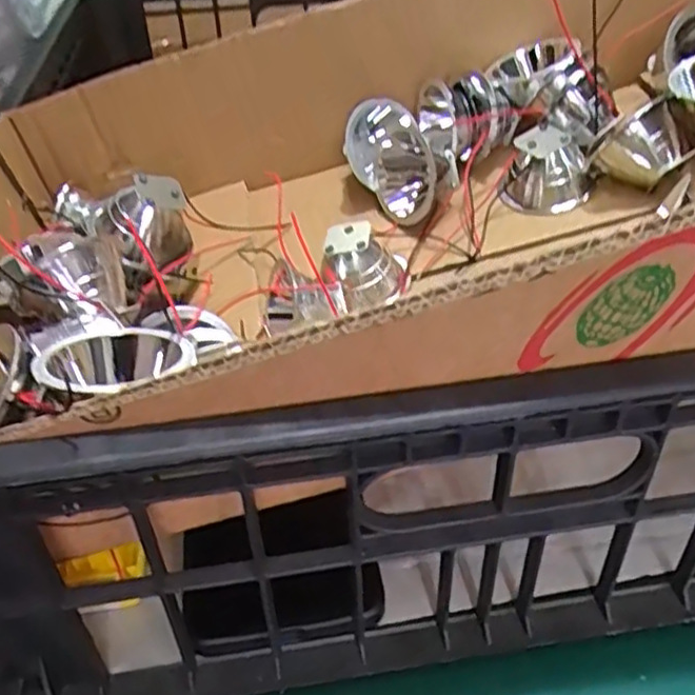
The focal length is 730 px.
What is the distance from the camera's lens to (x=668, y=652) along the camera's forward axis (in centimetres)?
27.9

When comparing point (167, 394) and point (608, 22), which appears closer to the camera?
point (167, 394)

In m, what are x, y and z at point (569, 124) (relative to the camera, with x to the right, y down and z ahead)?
(0.101, -0.102, 0.335)

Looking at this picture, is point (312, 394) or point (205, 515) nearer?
point (312, 394)

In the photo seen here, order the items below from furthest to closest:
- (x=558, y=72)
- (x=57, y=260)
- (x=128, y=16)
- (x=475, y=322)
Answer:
(x=128, y=16) > (x=558, y=72) > (x=57, y=260) > (x=475, y=322)

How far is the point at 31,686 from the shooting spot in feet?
0.88

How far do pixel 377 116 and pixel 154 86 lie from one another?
0.365 ft

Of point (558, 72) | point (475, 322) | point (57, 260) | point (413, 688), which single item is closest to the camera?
point (475, 322)

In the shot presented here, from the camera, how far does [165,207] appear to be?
0.30m

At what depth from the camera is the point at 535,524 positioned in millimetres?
249

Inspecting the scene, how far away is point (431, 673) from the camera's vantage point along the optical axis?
27.7 centimetres

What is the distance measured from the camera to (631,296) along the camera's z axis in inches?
7.58

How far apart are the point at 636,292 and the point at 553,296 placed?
0.94 inches

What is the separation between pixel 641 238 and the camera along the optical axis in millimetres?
177

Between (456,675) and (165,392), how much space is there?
16.7 centimetres

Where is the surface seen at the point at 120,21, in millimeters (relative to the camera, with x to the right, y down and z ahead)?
(-184, -264, 591)

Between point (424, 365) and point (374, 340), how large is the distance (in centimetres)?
2.1

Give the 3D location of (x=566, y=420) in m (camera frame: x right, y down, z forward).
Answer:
(0.064, 0.022, 0.216)

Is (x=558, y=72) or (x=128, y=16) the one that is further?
(x=128, y=16)

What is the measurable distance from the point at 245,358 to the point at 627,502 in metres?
0.15

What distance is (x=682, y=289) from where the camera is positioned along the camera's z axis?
193 mm

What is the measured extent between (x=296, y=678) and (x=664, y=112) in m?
0.27

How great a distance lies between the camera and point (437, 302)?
0.593 feet
